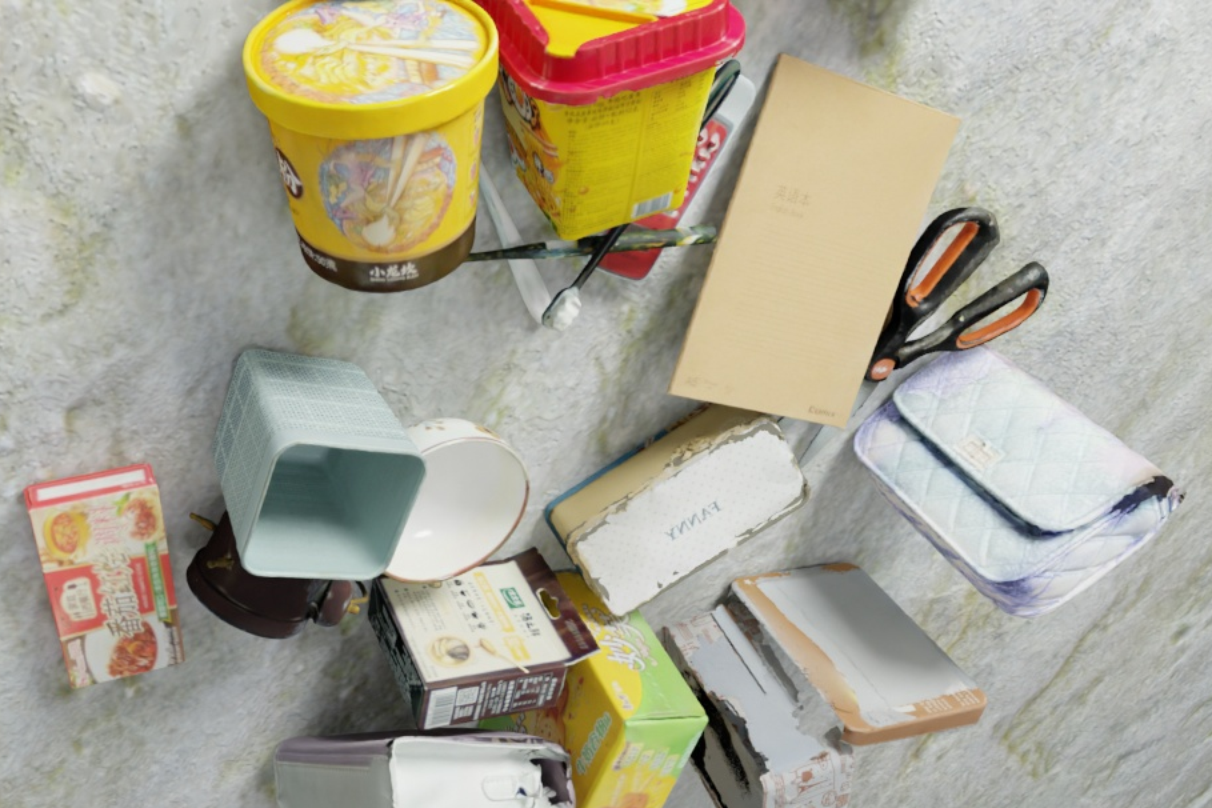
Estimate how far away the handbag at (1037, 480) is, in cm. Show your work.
Edges: (915, 371), (1115, 569)
Real size across the line of sight ≈ 19.9 cm
Size in pixels = √((1115 - 915)² + (569 - 371)²) = 281 px
Focal length ≈ 1220 px
Depth = focal length · real size / size in pixels = 1220 · 19.9 / 281 = 86.4 cm
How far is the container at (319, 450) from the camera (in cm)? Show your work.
Edges: (319, 357), (319, 579)
Real size across the line of sight ≈ 12.7 cm
Size in pixels = 579 - 357 = 222 px
Depth = focal length · real size / size in pixels = 1220 · 12.7 / 222 = 69.8 cm
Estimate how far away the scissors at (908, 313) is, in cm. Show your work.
Edges: (798, 452), (1048, 288)
Real size across the line of sight ≈ 21.1 cm
Size in pixels = √((1048 - 798)² + (452 - 288)²) = 299 px
Depth = focal length · real size / size in pixels = 1220 · 21.1 / 299 = 86.1 cm
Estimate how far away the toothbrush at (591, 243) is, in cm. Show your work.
Edges: (467, 257), (717, 232)
Real size across the line of sight ≈ 14.7 cm
Size in pixels = √((717 - 467)² + (257 - 232)²) = 251 px
Depth = focal length · real size / size in pixels = 1220 · 14.7 / 251 = 71.5 cm
